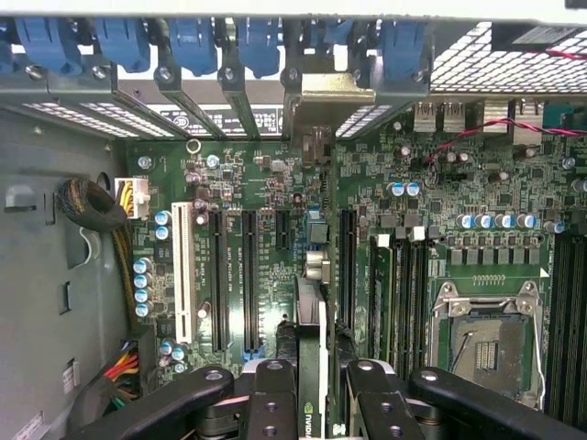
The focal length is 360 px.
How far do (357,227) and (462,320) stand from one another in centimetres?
9.4

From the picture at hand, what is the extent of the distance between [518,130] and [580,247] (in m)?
0.100

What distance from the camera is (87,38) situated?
109 mm

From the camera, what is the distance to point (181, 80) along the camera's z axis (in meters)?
0.115

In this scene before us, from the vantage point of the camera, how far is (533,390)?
0.244 meters

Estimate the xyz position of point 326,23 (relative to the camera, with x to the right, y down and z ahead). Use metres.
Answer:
(0.010, -0.059, 0.105)

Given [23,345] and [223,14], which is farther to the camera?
[23,345]

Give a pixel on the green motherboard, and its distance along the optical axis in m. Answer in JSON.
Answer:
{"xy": [229, 184], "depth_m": 0.226}

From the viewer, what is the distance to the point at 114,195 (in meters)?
0.215

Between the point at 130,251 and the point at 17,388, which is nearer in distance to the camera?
the point at 17,388

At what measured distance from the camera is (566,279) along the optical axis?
0.238 metres

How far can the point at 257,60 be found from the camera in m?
0.106

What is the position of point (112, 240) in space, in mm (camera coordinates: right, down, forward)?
(-108, 10, 215)

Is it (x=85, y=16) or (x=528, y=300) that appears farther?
(x=528, y=300)

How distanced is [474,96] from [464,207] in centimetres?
7.1

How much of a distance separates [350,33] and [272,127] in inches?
4.24

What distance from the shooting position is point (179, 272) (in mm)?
217

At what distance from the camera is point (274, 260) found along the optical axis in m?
0.231
